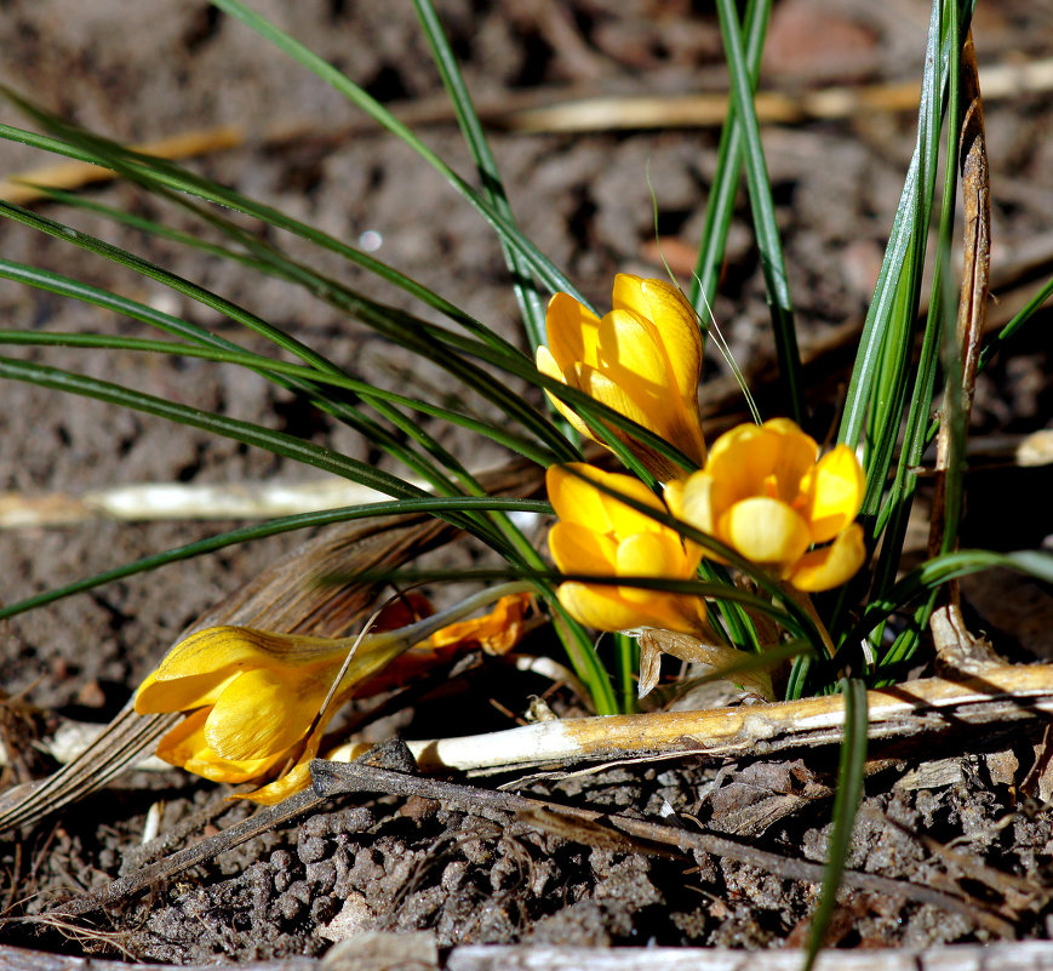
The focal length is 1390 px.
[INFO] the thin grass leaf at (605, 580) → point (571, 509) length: 2.3 cm
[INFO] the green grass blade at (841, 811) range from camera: 19.2 cm
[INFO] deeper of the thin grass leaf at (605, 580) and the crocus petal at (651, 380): the crocus petal
